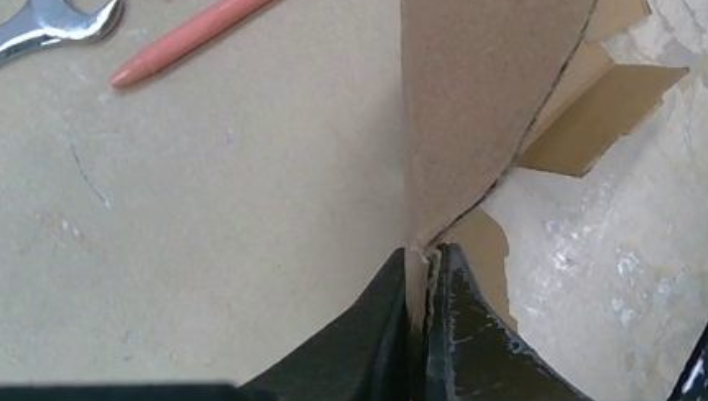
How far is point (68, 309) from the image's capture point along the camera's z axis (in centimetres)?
29.9

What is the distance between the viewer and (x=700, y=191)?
1.149 ft

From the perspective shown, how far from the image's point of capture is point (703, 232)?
1.137 feet

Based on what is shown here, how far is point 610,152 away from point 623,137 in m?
0.012

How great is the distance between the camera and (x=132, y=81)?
312 mm

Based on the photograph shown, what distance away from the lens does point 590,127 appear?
1.058 ft

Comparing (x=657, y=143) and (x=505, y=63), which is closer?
(x=505, y=63)

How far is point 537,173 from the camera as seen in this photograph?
33.8 centimetres

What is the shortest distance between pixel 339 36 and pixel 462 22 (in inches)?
8.70

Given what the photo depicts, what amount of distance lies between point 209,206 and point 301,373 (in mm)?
232

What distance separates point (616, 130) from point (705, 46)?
10.2 centimetres

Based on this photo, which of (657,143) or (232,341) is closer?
(232,341)

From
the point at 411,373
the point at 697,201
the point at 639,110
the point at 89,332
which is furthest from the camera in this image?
the point at 697,201

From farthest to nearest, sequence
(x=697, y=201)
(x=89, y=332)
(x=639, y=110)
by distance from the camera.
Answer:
(x=697, y=201)
(x=639, y=110)
(x=89, y=332)

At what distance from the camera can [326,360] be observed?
9.2cm

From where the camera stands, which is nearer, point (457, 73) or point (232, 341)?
point (457, 73)

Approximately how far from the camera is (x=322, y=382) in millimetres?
84

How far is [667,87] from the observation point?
0.325 metres

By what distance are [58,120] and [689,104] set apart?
0.305 metres

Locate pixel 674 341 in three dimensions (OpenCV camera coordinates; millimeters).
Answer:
(158, 70, 335)

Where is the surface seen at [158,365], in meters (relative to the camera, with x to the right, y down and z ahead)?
(-0.075, 0.064, 0.301)

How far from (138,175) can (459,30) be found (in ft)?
0.720

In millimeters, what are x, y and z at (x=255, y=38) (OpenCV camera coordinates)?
(-44, -74, 327)
